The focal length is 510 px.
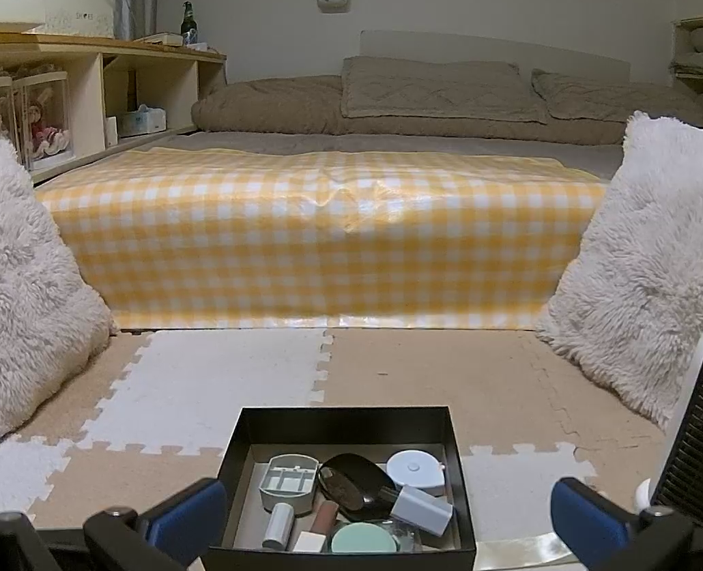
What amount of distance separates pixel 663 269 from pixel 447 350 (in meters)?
0.318

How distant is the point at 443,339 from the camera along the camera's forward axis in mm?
738

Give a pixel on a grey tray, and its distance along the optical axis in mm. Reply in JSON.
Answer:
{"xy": [290, 481], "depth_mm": 445}

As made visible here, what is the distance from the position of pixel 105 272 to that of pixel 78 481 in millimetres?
389

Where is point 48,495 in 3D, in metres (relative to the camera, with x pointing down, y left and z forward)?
(0.210, 0.332, 0.441)

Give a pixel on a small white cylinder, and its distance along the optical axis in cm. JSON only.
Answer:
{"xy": [280, 526], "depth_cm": 38.8}

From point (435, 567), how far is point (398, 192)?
50.5cm

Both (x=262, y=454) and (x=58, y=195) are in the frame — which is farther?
(x=58, y=195)

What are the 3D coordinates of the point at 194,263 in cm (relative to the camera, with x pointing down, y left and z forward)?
(-3.7, 23.7, 74.2)

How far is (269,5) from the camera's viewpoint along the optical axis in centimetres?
189.7

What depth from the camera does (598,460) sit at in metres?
0.469

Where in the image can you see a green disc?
[365,542]

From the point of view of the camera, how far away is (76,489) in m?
0.452

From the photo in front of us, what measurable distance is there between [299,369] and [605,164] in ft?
4.418

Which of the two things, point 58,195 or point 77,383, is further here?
point 58,195

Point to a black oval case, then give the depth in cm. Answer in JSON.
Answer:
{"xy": [356, 481], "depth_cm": 42.4}

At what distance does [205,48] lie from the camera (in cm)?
181.0

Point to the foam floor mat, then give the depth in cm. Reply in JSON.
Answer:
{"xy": [218, 374], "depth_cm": 66.5}

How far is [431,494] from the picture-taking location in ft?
1.421

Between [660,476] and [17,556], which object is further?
[660,476]

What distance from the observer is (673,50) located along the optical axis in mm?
1821

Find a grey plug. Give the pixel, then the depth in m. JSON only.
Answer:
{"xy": [424, 511], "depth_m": 0.378}

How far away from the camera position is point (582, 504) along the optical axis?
0.099m
